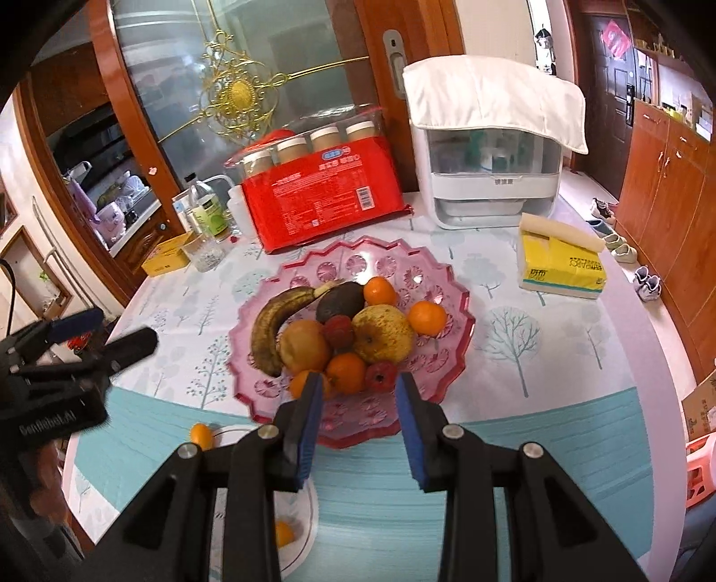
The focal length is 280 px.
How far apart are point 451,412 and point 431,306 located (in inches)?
4.52

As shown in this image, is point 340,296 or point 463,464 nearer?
point 463,464

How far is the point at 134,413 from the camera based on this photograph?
1.096 feet

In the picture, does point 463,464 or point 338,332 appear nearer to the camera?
point 463,464

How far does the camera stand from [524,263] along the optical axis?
0.32 m

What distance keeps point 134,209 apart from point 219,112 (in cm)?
123.2

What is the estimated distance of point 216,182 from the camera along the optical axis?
54.1cm

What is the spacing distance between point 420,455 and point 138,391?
53.0cm

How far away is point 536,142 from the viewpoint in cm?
30.4

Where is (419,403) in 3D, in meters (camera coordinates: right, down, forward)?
(0.022, 0.035, 0.094)

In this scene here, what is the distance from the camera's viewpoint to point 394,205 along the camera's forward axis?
0.48 meters

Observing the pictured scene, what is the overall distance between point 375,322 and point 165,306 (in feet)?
1.67

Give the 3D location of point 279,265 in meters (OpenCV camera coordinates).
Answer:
(-0.151, -0.080, 0.495)

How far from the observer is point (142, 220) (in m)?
1.18

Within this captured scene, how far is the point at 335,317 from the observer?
28.9cm

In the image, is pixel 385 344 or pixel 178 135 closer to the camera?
pixel 385 344

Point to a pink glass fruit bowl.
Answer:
[452,287]

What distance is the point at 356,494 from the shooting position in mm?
226
